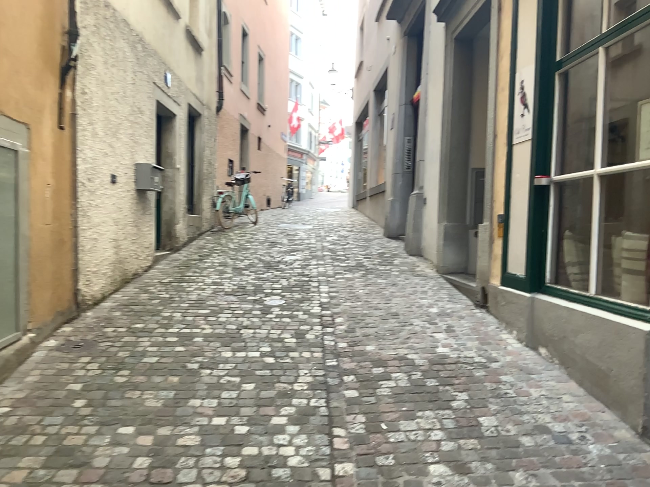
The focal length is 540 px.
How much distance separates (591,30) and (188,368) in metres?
3.38

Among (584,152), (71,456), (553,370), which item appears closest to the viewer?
(71,456)

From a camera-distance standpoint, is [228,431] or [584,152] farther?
[584,152]

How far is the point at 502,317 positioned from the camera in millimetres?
4277

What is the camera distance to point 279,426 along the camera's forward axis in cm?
274

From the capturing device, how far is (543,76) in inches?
147

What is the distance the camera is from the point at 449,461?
2.43m

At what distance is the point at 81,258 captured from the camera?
14.8 ft

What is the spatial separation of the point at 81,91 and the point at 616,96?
411 centimetres

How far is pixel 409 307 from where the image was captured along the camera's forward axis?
16.0 ft

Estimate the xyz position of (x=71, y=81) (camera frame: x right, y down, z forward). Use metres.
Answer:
(-1.97, -1.29, 4.30)

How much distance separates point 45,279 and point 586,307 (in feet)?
11.7

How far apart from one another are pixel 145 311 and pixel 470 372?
2.74m

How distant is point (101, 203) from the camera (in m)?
4.91

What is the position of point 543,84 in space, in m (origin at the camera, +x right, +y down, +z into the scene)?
(1.55, -1.11, 3.75)

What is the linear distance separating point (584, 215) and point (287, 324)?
235cm

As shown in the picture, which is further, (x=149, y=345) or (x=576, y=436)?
(x=149, y=345)

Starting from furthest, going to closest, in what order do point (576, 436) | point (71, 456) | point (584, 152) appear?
point (584, 152) > point (576, 436) > point (71, 456)

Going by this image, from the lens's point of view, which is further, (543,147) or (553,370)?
(543,147)

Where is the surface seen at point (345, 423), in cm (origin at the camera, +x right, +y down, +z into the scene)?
(13, 92, 278)

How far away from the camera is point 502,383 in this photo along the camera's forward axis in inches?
128

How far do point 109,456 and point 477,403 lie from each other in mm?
1901

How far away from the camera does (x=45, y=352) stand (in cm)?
363
